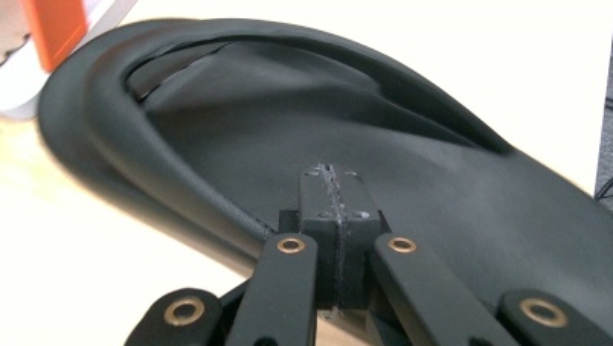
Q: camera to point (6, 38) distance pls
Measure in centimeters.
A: 19.6 cm
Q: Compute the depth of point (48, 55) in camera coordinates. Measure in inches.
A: 7.3 in
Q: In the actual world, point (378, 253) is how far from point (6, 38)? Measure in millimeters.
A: 253 mm
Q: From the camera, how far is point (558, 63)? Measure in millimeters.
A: 177 mm
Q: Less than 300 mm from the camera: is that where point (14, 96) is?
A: Yep
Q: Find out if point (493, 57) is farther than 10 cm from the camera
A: Yep
